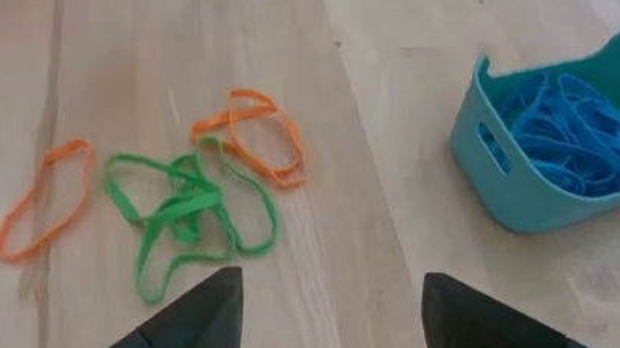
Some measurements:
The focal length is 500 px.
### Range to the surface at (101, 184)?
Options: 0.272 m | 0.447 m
0.272 m

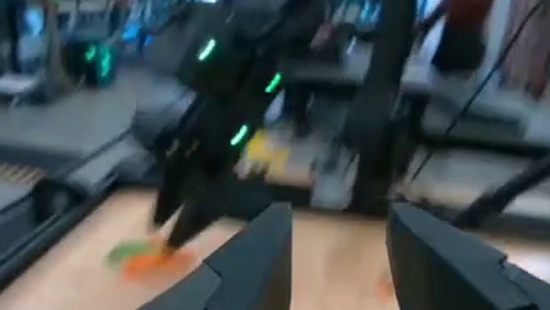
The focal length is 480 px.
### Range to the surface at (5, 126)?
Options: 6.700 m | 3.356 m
3.356 m

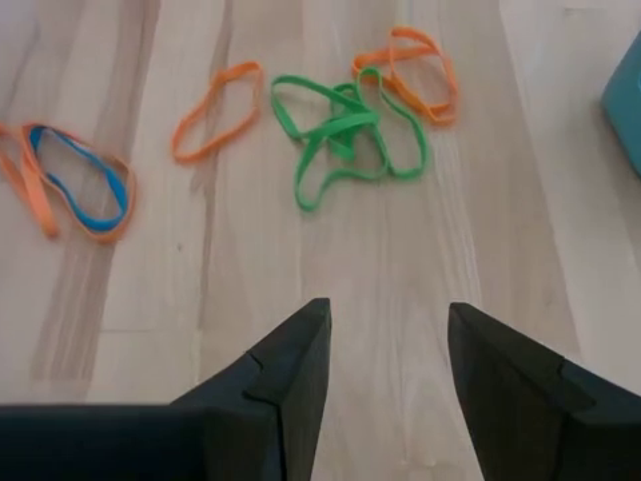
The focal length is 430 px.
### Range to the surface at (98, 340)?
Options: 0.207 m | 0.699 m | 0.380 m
0.207 m

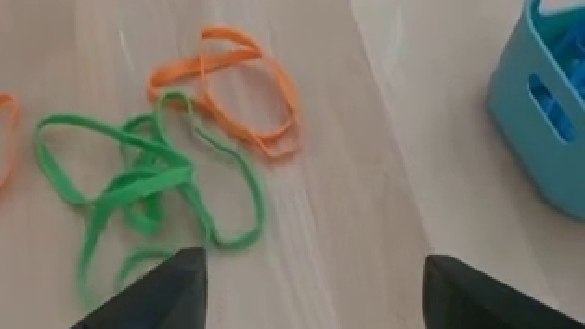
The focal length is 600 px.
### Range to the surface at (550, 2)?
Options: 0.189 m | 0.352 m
0.352 m

